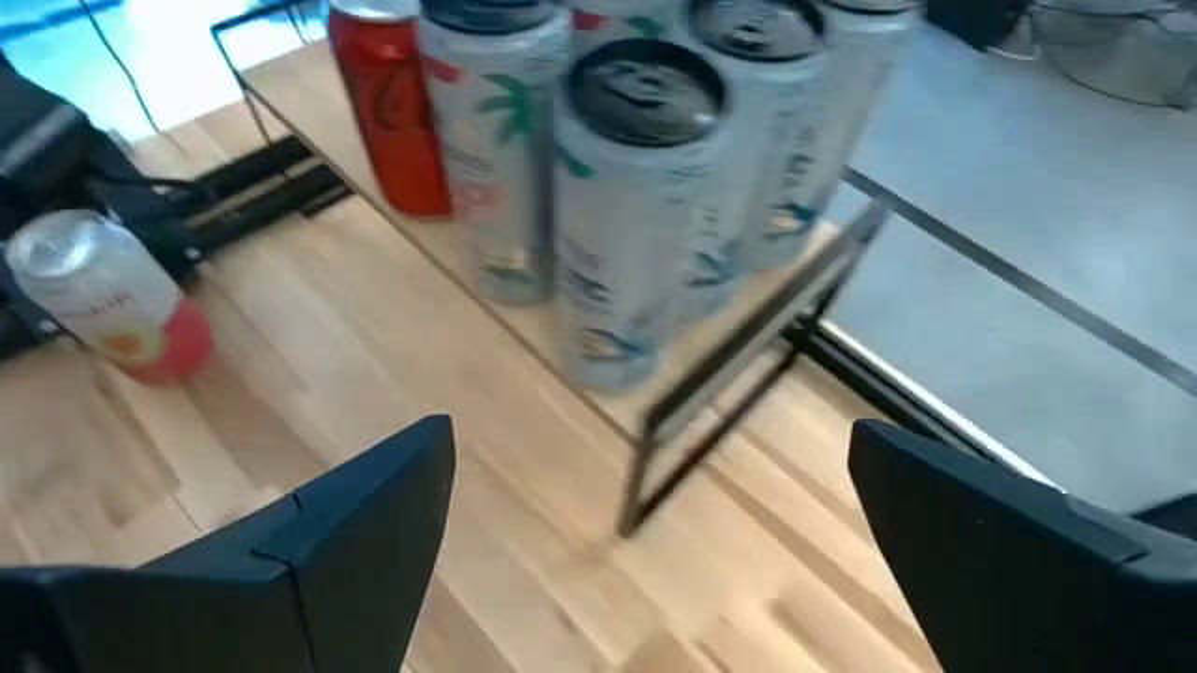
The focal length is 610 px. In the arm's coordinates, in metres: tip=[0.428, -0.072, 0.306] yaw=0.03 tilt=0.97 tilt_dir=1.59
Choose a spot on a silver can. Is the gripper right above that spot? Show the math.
Silver can: pixel (758, 36)
Spot straight below the gripper: (619, 665)
Gap right in the picture ≈ 0.042 m
Gap up in the picture ≈ 0.164 m
Picture right, in the arm's axes = (cos(yaw), sin(yaw)) = (cos(0.03), sin(0.03)) = (1.000, 0.030)
Picture up, in the arm's axes = (-sin(yaw), cos(yaw)) = (-0.030, 1.000)
Move = gap right × picture right + gap up × picture up = 0.042 × (1.000, 0.030) + 0.164 × (-0.030, 1.000) = (0.037, 0.165) m
Target = tip + move = (0.428, -0.072) + (0.037, 0.165) = (0.465, 0.093) m
Length of the move = √(0.037² + 0.165²) = 0.169 m
Lined up (within 0.02 m)? 0.169 ≥ 0.02, so no
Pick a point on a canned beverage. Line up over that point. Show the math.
Canned beverage: pixel (642, 101)
Spot straight below the gripper: (619, 665)
Gap right in the picture ≈ -0.001 m
Gap up in the picture ≈ 0.121 m
Picture right, in the arm's axes = (cos(yaw), sin(yaw)) = (cos(0.03), sin(0.03)) = (1.000, 0.030)
Picture up, in the arm's axes = (-sin(yaw), cos(yaw)) = (-0.030, 1.000)
Move = gap right × picture right + gap up × picture up = -0.001 × (1.000, 0.030) + 0.121 × (-0.030, 1.000) = (-0.005, 0.121) m
Target = tip + move = (0.428, -0.072) + (-0.005, 0.121) = (0.423, 0.049) m
Length of the move = √((-0.005)² + 0.121²) = 0.121 m
Lined up to begin with (within 0.02 m)? 0.121 ≥ 0.02, so no
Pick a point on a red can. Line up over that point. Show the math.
Red can: pixel (393, 133)
Spot straight below the gripper: (619, 665)
Gap right in the picture ≈ -0.122 m
Gap up in the picture ≈ 0.219 m
Picture right, in the arm's axes = (cos(yaw), sin(yaw)) = (cos(0.03), sin(0.03)) = (1.000, 0.030)
Picture up, in the arm's axes = (-sin(yaw), cos(yaw)) = (-0.030, 1.000)
Move = gap right × picture right + gap up × picture up = -0.122 × (1.000, 0.030) + 0.219 × (-0.030, 1.000) = (-0.129, 0.215) m
Target = tip + move = (0.428, -0.072) + (-0.129, 0.215) = (0.299, 0.143) m
Length of the move = √((-0.129)² + 0.215²) = 0.251 m
Lined up to begin with (within 0.02 m)? 0.251 ≥ 0.02, so no
